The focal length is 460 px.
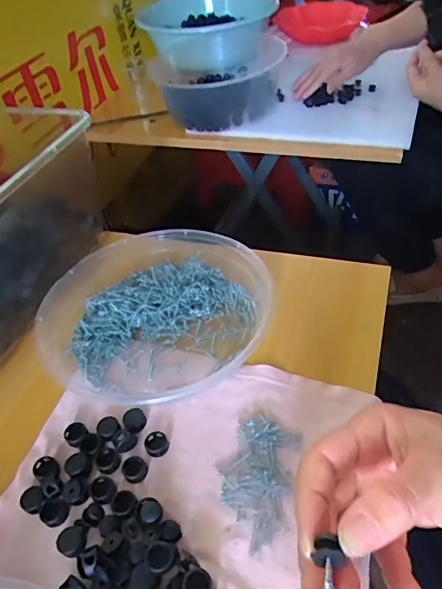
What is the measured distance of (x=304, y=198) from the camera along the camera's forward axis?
119.6cm

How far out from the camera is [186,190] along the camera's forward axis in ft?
4.221

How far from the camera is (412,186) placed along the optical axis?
30.67 inches

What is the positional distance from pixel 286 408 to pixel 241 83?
1.968 ft

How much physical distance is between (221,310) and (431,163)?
49.7cm

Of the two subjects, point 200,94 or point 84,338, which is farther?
point 200,94

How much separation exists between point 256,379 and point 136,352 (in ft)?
0.362

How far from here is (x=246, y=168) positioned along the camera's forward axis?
993 mm

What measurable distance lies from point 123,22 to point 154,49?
2.97 inches

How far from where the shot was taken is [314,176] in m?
1.225

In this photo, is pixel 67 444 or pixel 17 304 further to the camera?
pixel 17 304

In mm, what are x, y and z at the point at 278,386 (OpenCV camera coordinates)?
(47, 75, 371)

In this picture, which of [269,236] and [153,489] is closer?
[153,489]

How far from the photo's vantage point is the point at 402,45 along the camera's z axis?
0.863m

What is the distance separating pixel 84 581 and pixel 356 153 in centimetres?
65.7

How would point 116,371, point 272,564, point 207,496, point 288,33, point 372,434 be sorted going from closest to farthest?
point 372,434 → point 272,564 → point 207,496 → point 116,371 → point 288,33

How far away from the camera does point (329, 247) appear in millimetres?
1232

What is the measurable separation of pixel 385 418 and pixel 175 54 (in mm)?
951

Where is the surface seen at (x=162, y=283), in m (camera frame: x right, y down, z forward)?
(-0.055, -0.010, 0.437)

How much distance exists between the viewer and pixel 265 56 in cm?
89.5

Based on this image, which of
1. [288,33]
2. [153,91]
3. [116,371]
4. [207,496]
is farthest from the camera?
[288,33]

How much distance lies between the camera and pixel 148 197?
1.307m

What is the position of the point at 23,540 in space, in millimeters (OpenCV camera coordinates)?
(-133, 166, 312)
